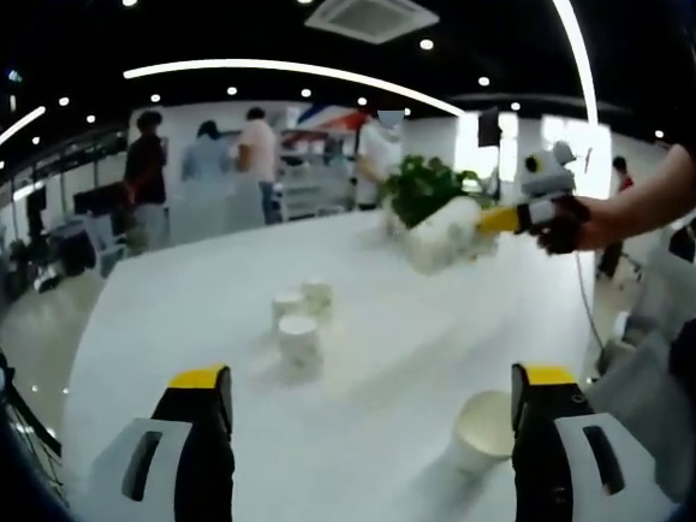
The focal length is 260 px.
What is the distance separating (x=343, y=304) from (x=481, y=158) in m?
5.55

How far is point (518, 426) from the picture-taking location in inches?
2.36

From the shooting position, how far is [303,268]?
69.9 cm

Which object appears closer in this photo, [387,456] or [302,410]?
[387,456]

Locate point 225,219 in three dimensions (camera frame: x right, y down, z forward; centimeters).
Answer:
(-55.6, -18.5, 105.3)

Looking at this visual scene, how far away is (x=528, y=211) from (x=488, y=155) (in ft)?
18.26

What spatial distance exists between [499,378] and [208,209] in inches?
45.93

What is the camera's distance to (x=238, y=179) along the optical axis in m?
1.08

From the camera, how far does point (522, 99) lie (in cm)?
317.8

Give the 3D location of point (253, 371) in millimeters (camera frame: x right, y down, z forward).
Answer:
(-145, 165, 342)

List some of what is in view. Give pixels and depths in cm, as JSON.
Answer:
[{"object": "bench", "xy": [197, 314], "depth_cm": 47.2}, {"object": "lone cup", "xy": [481, 428], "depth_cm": 16.0}]

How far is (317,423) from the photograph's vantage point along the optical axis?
264mm

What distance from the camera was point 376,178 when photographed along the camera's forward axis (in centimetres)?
159.5

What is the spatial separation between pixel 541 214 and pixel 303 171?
2499mm

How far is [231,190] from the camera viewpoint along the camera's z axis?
106.2cm

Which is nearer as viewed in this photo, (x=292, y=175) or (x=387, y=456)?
(x=387, y=456)

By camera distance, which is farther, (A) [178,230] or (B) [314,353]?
(A) [178,230]

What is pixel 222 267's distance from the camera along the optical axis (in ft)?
2.30
